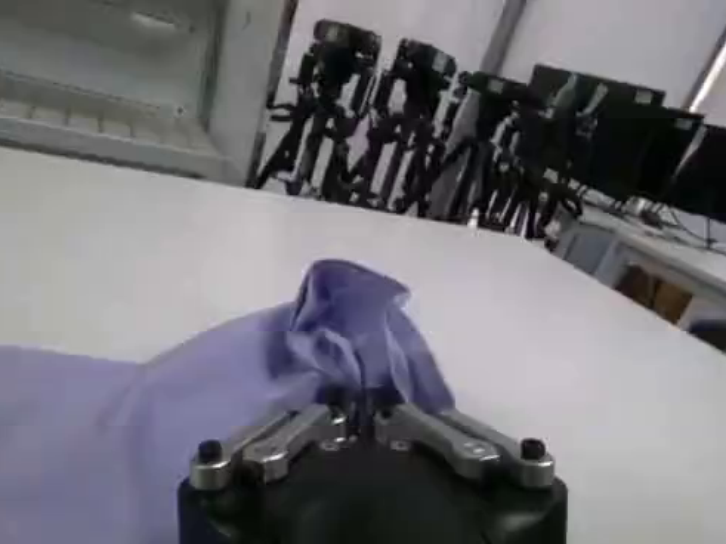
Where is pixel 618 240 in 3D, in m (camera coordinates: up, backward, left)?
(0.093, -1.492, -0.749)

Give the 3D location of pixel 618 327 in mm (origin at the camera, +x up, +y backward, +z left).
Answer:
(-67, -612, -308)

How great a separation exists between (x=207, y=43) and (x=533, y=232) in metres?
1.112

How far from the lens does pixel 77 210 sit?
40.9 cm

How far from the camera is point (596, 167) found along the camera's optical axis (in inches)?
72.00

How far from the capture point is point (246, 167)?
923 millimetres

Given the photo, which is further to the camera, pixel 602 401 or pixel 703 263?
pixel 703 263

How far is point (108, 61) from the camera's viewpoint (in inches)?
43.65

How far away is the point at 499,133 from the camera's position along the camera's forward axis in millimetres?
1506

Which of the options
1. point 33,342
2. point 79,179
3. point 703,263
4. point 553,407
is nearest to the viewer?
point 33,342

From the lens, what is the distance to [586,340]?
1.761 feet

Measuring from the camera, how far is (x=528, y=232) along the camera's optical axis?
5.272 ft

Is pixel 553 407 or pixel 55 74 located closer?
pixel 553 407

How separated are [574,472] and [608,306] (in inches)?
17.02

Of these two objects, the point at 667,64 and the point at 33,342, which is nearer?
the point at 33,342

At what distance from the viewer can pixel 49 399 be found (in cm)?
21.6

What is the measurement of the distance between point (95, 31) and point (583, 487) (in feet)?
4.159

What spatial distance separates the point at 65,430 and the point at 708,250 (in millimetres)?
2021

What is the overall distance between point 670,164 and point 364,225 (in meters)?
1.694

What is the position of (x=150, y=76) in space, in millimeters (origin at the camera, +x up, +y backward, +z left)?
(481, -1163, 524)

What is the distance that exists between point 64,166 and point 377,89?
2.813 feet

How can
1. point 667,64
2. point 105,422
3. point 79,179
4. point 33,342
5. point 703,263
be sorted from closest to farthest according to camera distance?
point 105,422
point 33,342
point 79,179
point 703,263
point 667,64

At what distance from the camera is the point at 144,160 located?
0.899m
